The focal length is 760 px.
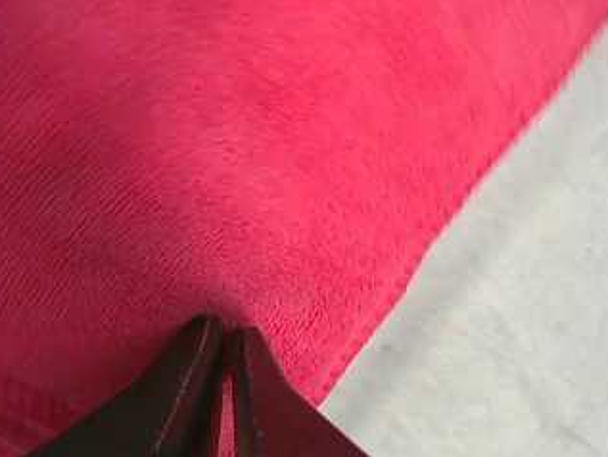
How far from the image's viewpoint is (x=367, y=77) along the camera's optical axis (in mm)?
151

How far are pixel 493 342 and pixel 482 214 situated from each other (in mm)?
43

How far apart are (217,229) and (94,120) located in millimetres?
32

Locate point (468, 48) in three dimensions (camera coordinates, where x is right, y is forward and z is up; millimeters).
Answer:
(35, 165, 38)

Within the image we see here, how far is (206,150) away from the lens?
0.135 metres

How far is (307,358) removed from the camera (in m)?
0.165

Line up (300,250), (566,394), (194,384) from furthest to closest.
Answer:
(566,394), (300,250), (194,384)

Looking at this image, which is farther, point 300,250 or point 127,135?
point 300,250

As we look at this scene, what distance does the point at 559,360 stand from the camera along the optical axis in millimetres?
239

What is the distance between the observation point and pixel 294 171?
0.148 meters

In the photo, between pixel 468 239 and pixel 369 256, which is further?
pixel 468 239

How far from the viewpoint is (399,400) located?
19.9 cm

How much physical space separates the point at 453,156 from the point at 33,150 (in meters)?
0.095

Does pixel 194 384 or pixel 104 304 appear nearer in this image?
pixel 194 384

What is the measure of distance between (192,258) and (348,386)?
65 mm

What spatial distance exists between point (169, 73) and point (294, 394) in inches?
2.28

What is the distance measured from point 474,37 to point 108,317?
0.097 metres

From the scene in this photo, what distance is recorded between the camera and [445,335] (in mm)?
201

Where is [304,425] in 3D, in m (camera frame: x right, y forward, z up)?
(0.000, 0.092, -0.024)

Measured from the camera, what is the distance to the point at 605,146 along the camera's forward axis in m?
0.213

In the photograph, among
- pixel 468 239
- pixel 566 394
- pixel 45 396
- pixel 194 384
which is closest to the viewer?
pixel 194 384

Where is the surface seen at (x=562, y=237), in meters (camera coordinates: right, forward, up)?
(0.072, 0.216, -0.003)

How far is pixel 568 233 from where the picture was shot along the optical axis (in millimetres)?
217
